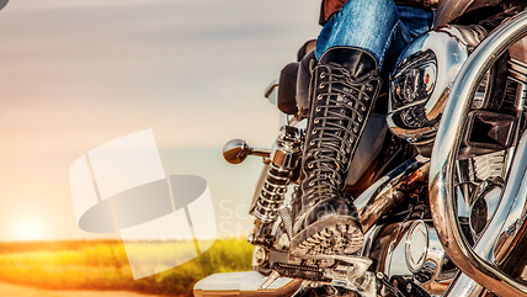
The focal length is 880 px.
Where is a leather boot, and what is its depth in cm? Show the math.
Position in the image: (333, 150)
Edge pixels: (318, 254), (347, 49)
Span in pixels = √((347 − 318)² + (254 − 49)²) = 207 px
Actual span ≈ 36.1 cm
Distance = focal length × actual span ÷ span in pixels = 880 × 36.1 ÷ 207 = 153.5 cm
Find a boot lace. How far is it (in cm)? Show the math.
Position in the image: (335, 127)
Edge pixels: (319, 196), (349, 72)
Span in pixels = √((349 − 319)² + (196 − 72)²) = 128 px
Actual span ≈ 22.4 cm
Distance = focal length × actual span ÷ span in pixels = 880 × 22.4 ÷ 128 = 154.0 cm
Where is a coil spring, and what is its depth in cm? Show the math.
Position in the image: (272, 194)
Edge pixels: (262, 221), (281, 166)
Span in pixels = √((281 − 262)² + (221 − 166)²) = 58 px
Actual span ≈ 12.4 cm
Distance = focal length × actual span ÷ span in pixels = 880 × 12.4 ÷ 58 = 188.1 cm
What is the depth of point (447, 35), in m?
1.391
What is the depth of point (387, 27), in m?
1.562
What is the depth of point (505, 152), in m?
1.343
